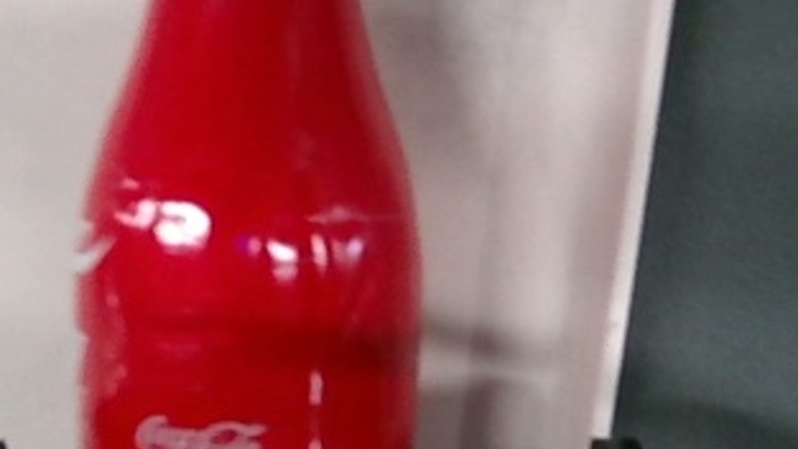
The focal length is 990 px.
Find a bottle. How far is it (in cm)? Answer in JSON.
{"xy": [251, 235], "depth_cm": 14.0}
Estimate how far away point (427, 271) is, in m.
0.191
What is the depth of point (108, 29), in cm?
19.8
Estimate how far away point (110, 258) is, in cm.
14.7
